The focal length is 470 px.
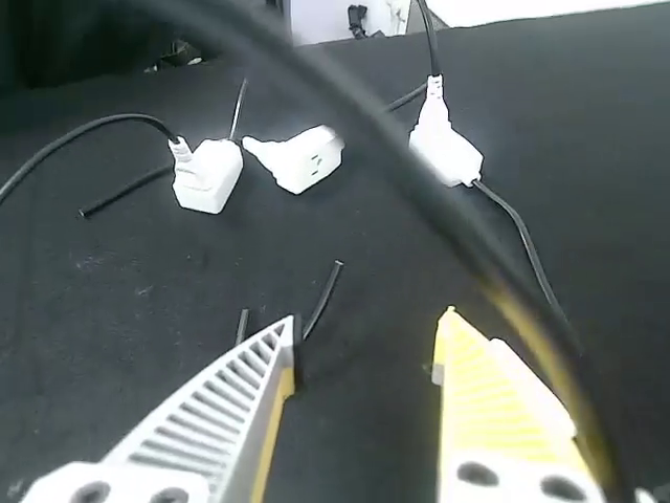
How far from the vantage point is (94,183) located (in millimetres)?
333

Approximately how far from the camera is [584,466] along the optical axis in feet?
0.24

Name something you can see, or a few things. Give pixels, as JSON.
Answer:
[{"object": "black cable", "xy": [418, 200]}]

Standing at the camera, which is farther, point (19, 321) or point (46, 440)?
point (19, 321)

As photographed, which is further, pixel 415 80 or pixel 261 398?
pixel 415 80

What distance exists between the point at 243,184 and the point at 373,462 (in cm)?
20.0

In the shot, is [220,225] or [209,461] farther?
[220,225]

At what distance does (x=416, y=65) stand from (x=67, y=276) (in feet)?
1.12

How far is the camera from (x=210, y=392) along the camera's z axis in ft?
0.31

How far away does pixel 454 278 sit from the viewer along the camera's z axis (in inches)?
11.20

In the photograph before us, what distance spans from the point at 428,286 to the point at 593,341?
91 millimetres

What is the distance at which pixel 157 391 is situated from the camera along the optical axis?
0.776 ft

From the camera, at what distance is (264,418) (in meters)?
0.10

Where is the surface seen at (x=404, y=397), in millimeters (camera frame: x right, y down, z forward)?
(40, 75, 236)

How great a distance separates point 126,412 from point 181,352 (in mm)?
38

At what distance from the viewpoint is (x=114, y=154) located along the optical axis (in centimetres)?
35.4

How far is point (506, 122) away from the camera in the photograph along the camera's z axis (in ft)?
1.27

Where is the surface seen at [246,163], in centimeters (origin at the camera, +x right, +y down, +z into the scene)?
(-5.6, -6.0, 34.9)
